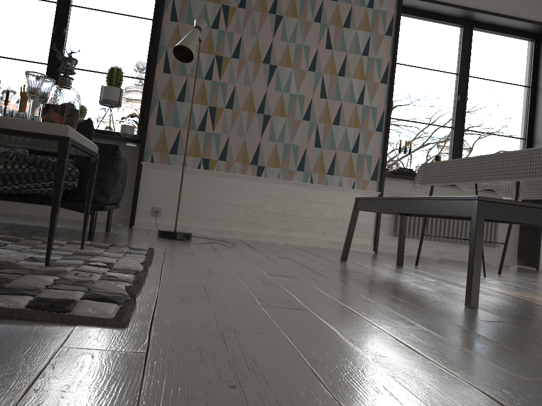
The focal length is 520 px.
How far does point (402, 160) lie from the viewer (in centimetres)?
3814

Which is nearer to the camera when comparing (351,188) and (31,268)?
(31,268)

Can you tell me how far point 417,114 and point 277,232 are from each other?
35.7 meters

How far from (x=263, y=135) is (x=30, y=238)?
2.68 metres

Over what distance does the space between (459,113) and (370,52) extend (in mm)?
1225

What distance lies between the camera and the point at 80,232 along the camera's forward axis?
358 centimetres

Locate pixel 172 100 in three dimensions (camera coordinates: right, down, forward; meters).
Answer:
(-0.91, -0.94, 4.77)

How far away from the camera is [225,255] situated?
312 centimetres

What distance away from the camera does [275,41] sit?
4.94m

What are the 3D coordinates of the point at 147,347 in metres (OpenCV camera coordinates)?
(-0.26, 0.30, 1.11)

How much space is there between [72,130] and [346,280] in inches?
56.6

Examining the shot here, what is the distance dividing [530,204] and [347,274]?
40.3 inches

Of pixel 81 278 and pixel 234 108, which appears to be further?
pixel 234 108

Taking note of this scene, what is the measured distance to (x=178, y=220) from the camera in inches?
188

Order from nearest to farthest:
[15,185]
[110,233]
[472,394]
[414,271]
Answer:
[472,394]
[15,185]
[414,271]
[110,233]

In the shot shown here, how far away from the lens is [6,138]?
6.86 ft

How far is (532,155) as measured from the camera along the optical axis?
107 inches

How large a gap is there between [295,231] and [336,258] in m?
1.13

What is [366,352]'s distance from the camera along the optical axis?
123 centimetres

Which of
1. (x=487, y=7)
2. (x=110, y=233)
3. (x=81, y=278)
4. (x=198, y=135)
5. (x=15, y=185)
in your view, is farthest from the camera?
(x=487, y=7)

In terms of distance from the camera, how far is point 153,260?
247 cm

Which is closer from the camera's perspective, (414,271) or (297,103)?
(414,271)

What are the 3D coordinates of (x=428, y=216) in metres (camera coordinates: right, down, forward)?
(1.02, 0.09, 3.38)
